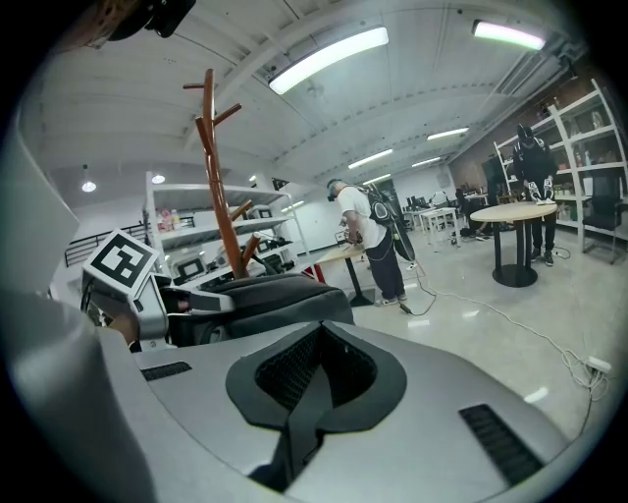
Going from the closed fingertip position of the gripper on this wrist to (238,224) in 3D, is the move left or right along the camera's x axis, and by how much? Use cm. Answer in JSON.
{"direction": "left", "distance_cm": 87.7}

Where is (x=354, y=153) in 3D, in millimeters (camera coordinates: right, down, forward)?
(951, -2681, 3638)

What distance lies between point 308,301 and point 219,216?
249 millimetres

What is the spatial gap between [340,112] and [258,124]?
52.26 inches

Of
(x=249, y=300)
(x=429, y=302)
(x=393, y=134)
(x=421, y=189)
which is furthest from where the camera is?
(x=421, y=189)

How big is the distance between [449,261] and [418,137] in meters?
3.679

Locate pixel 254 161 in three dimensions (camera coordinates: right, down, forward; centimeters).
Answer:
(-125.0, -168.9, 244.1)

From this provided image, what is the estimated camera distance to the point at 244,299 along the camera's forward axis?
0.197 m

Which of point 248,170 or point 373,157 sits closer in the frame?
point 248,170

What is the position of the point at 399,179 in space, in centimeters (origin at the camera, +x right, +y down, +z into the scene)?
(286.0, -256.3, 467.8)

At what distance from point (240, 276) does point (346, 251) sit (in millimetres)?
1626

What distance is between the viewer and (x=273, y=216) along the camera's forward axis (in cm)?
211.3

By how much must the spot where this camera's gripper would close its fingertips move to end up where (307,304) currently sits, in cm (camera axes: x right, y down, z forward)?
(-1.2, 2.8, 11.0)

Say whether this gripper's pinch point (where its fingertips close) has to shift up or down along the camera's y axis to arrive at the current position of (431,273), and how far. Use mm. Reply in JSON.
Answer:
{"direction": "down", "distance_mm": 286}

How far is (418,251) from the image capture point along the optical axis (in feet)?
9.459

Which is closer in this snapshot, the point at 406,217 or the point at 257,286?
the point at 257,286

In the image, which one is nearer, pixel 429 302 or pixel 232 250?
pixel 232 250

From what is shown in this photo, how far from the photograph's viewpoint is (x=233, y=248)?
28.0 cm

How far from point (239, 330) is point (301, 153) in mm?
3283

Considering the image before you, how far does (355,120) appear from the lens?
6.890ft

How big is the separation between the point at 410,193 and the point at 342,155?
2.864 m

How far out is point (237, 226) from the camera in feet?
4.879

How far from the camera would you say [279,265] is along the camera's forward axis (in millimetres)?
2297

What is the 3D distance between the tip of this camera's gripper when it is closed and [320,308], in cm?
12.2

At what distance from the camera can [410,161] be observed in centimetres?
425.4

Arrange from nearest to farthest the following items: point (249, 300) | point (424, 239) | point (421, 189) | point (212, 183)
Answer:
point (249, 300)
point (212, 183)
point (424, 239)
point (421, 189)

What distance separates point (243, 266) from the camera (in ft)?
0.922
